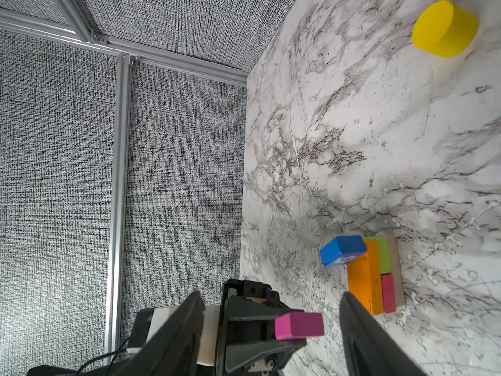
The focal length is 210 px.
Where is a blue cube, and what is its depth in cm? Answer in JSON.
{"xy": [347, 247], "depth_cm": 18.2}
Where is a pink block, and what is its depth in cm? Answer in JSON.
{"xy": [296, 325], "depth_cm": 16.3}
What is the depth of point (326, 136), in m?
0.323
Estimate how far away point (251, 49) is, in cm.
67.9
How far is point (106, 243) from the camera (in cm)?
65.3
